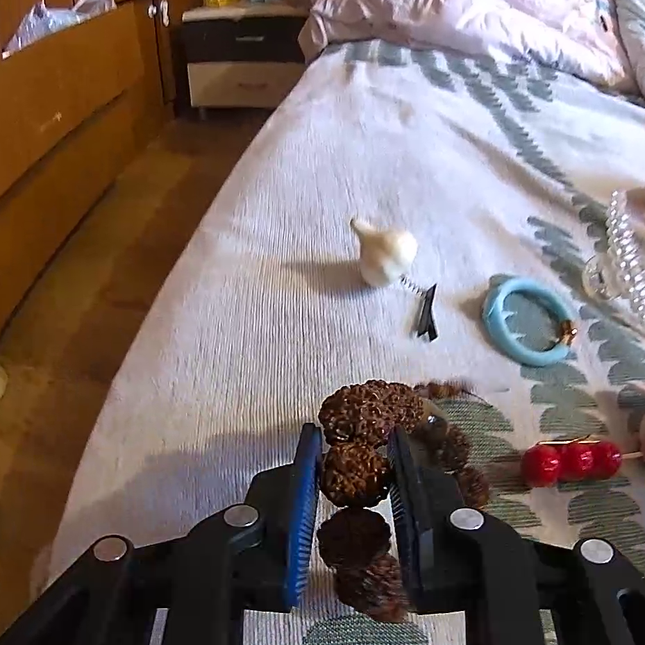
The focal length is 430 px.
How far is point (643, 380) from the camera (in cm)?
21.9
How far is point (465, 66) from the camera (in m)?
0.633
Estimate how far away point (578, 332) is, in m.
0.245
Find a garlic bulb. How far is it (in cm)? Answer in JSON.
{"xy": [388, 251], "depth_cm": 21.5}
